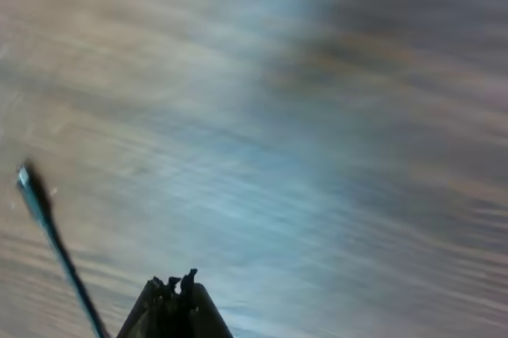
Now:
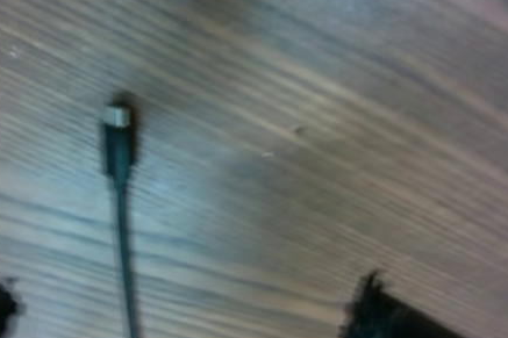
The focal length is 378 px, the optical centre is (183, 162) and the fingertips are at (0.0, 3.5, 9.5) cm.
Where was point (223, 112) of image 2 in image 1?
[84, 165]
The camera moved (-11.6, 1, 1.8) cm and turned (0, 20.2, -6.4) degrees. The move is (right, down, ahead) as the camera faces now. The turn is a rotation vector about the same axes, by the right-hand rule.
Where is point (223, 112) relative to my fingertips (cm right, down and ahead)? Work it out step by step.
In image 1: (84, 165)
Lens distortion: small
With the camera's turn undone = (84, 165) rotated by (0, -20.2, 6.4) degrees = (-80, 144)
Disparity in x = -80 - 223 = -303 px
Pixels from centre = -80 - 183 = -263 px
Depth = (focal length * move right - pixels from centre * move ahead) / disparity = (378 * (-11.6) - (-263) * 1.8) / (-303) = (-4384.8 - (-473.4)) / (-303) = -3911.4 / (-303) = 12.9 cm
Right of the camera = (x - centre x) * depth / focal length = (223 - 183) * 12.9 / 378 = 1.4 cm
Down from the camera = (y - centre y) * depth / focal length = (112 - 162) * 12.9 / 378 = -1.7 cm
From the fingertips = (right, down, depth) - fingertips = (1.4, -1.7, 12.9) - (0.0, 3.5, 9.5) = (1.4, -5.2, 3.4) cm
Would closing now pinch that exact spot? no
